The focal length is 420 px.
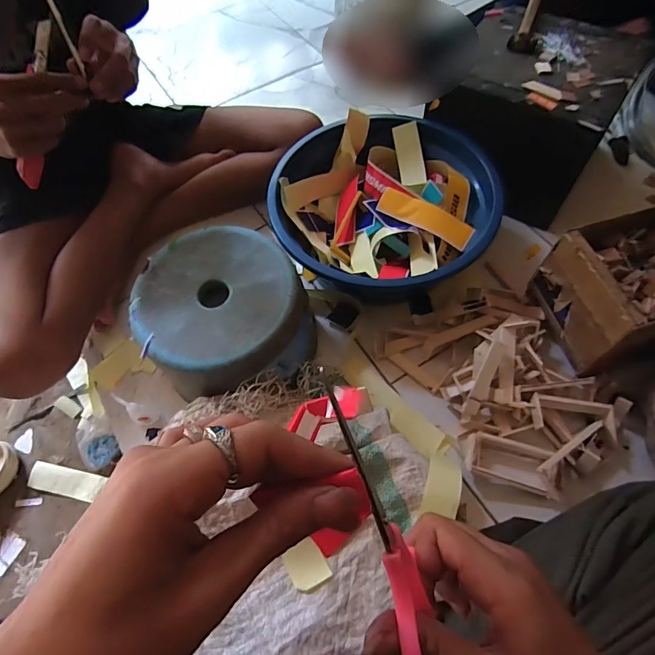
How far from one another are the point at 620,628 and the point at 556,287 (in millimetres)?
405

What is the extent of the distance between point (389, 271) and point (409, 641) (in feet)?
1.729

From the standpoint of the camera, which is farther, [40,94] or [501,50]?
[501,50]

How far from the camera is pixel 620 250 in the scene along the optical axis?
57.7 centimetres

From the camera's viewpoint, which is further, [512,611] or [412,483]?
[412,483]

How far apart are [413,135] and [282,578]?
0.692 m

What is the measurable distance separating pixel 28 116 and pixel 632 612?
832 millimetres

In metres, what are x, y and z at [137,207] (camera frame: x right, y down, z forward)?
(-0.340, -0.214, 0.754)

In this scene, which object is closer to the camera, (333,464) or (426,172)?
(333,464)

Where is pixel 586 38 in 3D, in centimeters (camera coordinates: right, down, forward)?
(42.5, -47.4, 69.1)

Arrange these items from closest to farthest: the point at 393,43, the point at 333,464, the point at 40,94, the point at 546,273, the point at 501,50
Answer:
the point at 333,464
the point at 40,94
the point at 546,273
the point at 501,50
the point at 393,43

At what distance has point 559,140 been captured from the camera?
2.054ft

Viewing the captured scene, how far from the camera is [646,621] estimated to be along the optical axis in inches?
15.92

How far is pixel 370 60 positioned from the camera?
0.961 m

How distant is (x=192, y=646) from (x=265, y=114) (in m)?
0.823

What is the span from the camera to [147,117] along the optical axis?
77.1 cm

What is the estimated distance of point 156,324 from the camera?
1.797 ft

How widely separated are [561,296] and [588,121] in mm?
257

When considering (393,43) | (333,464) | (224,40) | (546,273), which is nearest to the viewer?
(333,464)

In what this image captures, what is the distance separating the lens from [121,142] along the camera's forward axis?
2.512ft

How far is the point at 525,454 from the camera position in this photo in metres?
0.599

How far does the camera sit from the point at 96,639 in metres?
0.139

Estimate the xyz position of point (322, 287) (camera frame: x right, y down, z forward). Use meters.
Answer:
(-0.009, -0.072, 0.754)
